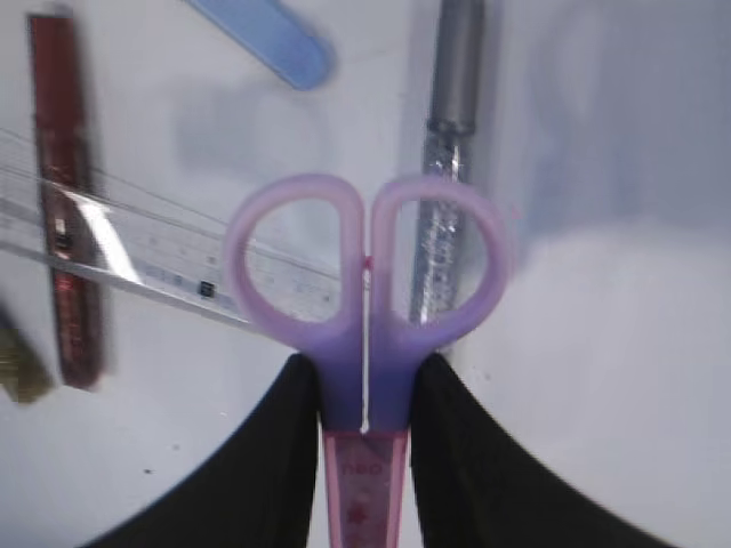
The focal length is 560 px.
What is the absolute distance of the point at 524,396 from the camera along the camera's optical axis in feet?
0.601

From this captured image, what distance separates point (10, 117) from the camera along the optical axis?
0.200m

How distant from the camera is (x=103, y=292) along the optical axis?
21.4cm

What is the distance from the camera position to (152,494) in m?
0.240

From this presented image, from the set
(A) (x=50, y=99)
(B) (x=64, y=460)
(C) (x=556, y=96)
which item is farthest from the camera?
(B) (x=64, y=460)

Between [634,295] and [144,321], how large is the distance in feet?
0.558

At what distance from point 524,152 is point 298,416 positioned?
4.13 inches

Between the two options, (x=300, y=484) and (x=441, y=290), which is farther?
(x=441, y=290)

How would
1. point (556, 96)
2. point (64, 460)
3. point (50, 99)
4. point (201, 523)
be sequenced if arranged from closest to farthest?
point (201, 523), point (556, 96), point (50, 99), point (64, 460)

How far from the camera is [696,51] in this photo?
0.468ft

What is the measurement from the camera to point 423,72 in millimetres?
160

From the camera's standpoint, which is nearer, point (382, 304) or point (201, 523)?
point (201, 523)

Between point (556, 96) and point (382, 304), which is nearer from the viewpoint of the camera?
point (382, 304)

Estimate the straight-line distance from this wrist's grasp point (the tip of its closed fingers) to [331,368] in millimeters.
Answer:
9

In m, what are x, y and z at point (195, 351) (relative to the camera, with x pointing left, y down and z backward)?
(0.065, 0.037, -0.212)

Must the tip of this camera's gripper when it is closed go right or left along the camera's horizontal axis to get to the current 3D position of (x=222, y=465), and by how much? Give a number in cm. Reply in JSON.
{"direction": "left", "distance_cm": 1.9}

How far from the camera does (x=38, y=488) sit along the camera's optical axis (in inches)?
10.15

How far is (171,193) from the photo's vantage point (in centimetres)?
19.4

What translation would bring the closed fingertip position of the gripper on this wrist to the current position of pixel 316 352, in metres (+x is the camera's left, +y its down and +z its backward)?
(0.009, -0.005, 0.007)

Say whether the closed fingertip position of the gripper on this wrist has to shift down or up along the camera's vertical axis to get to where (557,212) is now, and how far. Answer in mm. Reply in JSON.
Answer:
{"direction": "up", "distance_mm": 37}

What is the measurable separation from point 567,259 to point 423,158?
52 millimetres

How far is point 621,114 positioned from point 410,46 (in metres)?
0.061

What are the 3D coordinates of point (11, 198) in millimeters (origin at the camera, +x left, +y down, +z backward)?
(133, -20, -212)

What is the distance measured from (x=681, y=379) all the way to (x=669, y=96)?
0.271 ft

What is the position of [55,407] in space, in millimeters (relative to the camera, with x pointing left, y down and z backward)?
(132, 65, -239)

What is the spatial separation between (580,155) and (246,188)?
10.4 centimetres

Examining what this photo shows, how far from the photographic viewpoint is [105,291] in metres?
0.213
